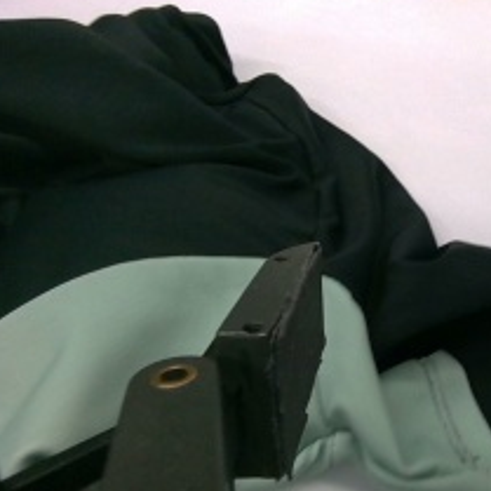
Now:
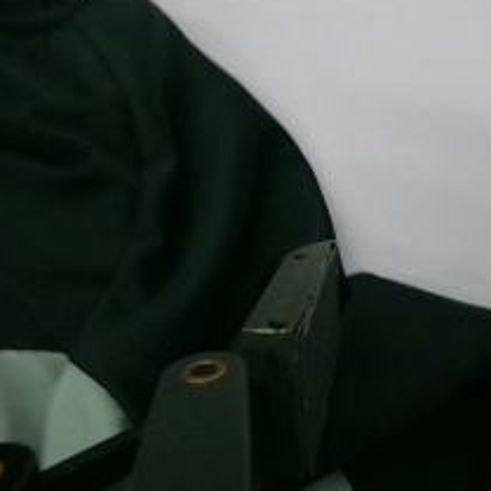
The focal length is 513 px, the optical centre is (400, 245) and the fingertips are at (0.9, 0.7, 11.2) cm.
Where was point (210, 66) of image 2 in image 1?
[331, 126]
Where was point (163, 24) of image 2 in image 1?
[301, 98]
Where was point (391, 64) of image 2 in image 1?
[448, 126]
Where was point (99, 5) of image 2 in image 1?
[261, 86]
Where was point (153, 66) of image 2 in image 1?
[308, 123]
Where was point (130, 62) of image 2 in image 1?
[297, 119]
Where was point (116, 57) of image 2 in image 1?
[286, 117]
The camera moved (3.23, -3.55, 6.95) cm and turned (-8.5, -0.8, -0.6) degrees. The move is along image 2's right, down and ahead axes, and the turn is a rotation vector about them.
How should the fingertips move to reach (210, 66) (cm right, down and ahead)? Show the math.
Match in image 1: (331, 126)
Lens distortion: small
With the camera's turn undone = (331, 126) rotated by (8.5, 0.8, 0.6) degrees = (337, 42)
Shift in x = 337 - 210 = 127 px
Pixels from centre = 337 - 400 = -63 px
Depth = (focal length * move right - pixels from centre * move ahead) / shift = (513 * 3.23 - (-63) * 6.95) / 127 = (1656.99 - (-437.85)) / 127 = 2094.84 / 127 = 16.5 cm
Right of the camera = (x - centre x) * depth / focal length = (210 - 400) * 16.5 / 513 = -6.1 cm
Down from the camera = (y - centre y) * depth / focal length = (66 - 245) * 16.5 / 513 = -5.8 cm
Offset = (right, down, depth) - fingertips = (-6.1, -5.8, 16.5) - (0.9, 0.7, 11.2) = (-7.0, -6.5, 5.3) cm
If I closed now, would that point be between the fingertips? no
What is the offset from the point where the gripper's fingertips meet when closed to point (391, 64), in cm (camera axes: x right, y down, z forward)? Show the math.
Match in image 1: (448, 126)
Lens distortion: small
With the camera's turn undone = (448, 126) rotated by (8.5, 0.8, 0.6) degrees = (459, 43)
Shift in x = 459 - 391 = 68 px
Pixels from centre = 459 - 400 = 59 px
Depth = (focal length * move right - pixels from centre * move ahead) / shift = (513 * 3.23 - 59 * 6.95) / 68 = (1656.99 - 410.05) / 68 = 1246.94 / 68 = 18.3 cm
Right of the camera = (x - centre x) * depth / focal length = (391 - 400) * 18.3 / 513 = -0.3 cm
Down from the camera = (y - centre y) * depth / focal length = (64 - 245) * 18.3 / 513 = -6.5 cm
Offset = (right, down, depth) - fingertips = (-0.3, -6.5, 18.3) - (0.9, 0.7, 11.2) = (-1.2, -7.2, 7.1) cm
If I closed now, would that point be between the fingertips? no
